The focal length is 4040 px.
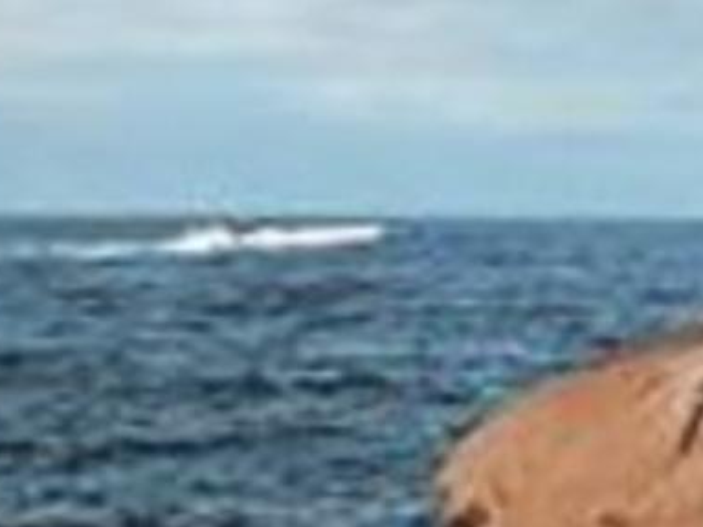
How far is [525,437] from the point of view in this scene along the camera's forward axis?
78.7 feet

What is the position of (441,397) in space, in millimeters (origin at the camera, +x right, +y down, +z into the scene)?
(1258, 1877, 56567)

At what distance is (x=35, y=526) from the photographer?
40.8 m

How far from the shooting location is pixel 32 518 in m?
41.3

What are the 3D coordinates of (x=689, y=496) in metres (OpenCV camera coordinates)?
(1.87, 1.30, 22.36)

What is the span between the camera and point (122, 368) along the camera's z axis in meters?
63.9

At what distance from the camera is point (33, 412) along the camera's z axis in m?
54.3

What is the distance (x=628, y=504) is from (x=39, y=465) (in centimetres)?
2440

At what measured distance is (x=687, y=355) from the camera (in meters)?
23.7

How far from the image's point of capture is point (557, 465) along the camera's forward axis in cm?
2366

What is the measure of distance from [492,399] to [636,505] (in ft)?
110

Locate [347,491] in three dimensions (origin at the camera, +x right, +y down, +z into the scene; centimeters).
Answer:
(-4, 246, 4365)

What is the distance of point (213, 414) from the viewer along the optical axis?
53890mm

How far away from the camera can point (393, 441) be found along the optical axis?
49.4 m

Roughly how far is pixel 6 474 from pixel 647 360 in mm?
22546

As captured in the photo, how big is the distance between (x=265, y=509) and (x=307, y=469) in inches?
160

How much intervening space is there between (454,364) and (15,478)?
64.3 ft

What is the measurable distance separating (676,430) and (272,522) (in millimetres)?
17924
